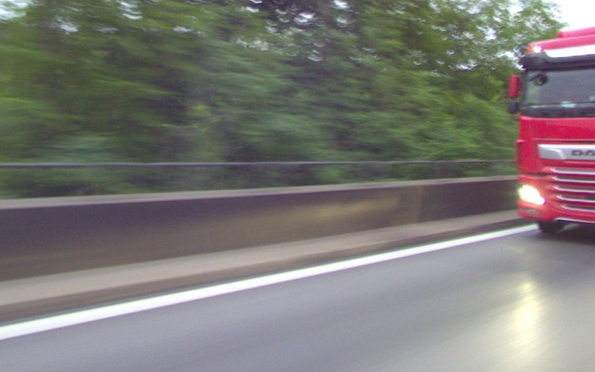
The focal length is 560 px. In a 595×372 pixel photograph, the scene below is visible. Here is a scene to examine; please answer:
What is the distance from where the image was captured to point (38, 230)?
5434 mm

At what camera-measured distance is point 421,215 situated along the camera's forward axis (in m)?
10.8

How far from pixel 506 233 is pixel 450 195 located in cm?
126

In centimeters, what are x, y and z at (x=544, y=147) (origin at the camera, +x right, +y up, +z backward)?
(423, 66, -1037)

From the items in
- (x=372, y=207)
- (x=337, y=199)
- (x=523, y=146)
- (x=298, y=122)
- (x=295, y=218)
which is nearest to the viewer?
(x=295, y=218)

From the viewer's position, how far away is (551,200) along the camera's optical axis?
1032cm

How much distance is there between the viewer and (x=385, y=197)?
9888 millimetres

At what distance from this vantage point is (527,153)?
1055 cm

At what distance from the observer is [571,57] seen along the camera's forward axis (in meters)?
10.1

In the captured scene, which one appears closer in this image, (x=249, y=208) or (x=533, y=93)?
(x=249, y=208)

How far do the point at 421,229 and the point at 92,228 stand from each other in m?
5.97

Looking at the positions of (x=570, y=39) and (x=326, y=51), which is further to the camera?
(x=326, y=51)

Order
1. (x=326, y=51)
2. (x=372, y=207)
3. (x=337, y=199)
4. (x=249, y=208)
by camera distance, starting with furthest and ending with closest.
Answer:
1. (x=326, y=51)
2. (x=372, y=207)
3. (x=337, y=199)
4. (x=249, y=208)

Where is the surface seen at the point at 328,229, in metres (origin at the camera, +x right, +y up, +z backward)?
(0.45, -0.64, -8.86)

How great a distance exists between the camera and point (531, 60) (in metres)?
10.5

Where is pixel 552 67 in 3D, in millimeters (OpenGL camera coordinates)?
(4399, 2018, -10386)

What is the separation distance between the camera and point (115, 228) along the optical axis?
6.09 m

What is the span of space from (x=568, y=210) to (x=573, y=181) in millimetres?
470

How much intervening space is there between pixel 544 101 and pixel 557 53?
32.0 inches

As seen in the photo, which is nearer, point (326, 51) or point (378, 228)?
point (378, 228)

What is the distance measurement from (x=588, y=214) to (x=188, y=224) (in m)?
6.76

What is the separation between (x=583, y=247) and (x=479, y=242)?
1.52 metres

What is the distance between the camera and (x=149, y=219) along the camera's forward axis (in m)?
6.42
